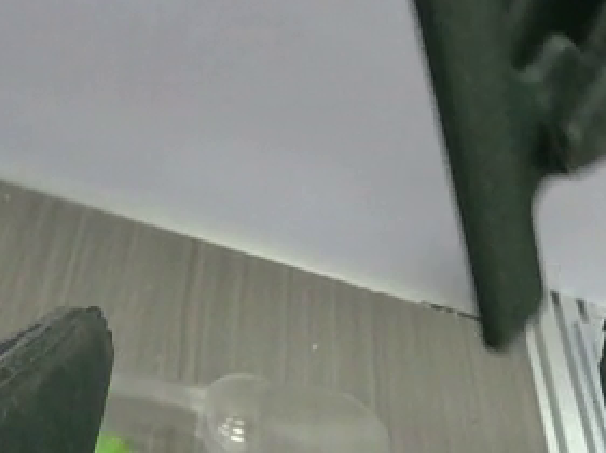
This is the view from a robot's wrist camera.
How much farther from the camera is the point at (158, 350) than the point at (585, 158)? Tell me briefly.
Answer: 38.4 cm.
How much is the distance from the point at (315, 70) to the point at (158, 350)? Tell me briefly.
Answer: Around 22.2 cm.
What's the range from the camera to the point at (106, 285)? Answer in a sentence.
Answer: The camera is 59.3 cm from the point at (106, 285).
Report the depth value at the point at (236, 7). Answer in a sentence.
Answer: It's roughly 57.2 cm from the lens.
